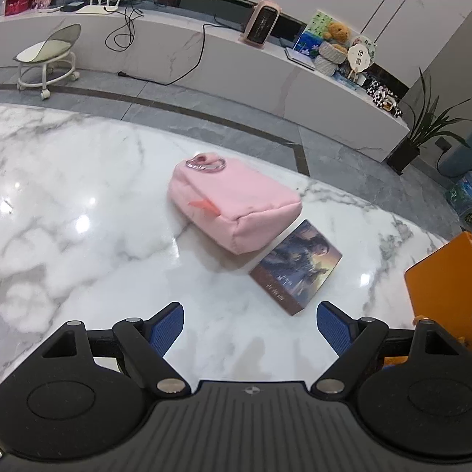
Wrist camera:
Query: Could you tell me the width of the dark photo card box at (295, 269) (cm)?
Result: 5.6 centimetres
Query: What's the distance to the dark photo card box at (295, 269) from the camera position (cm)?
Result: 24.5 centimetres
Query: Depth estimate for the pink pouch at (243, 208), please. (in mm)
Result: 197 millimetres
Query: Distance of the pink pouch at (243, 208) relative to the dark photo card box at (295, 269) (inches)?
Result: 3.3 inches
